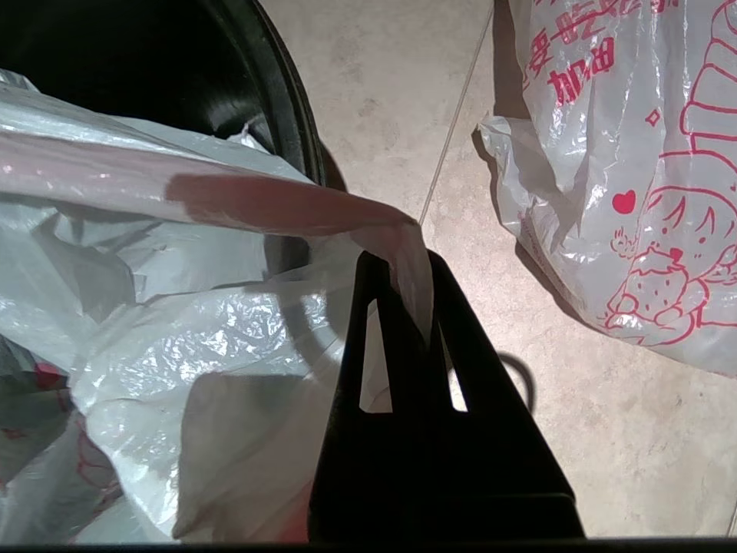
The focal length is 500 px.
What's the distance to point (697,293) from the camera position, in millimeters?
It's about 312 millimeters away.
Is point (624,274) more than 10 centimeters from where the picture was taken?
Yes.
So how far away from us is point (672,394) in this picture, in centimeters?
Point (672,394) sits about 40 centimeters away.
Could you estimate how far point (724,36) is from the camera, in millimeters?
Approximately 318 millimeters.
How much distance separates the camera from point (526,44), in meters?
I'd say 0.32 meters.
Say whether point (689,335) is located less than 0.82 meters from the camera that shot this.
Yes.
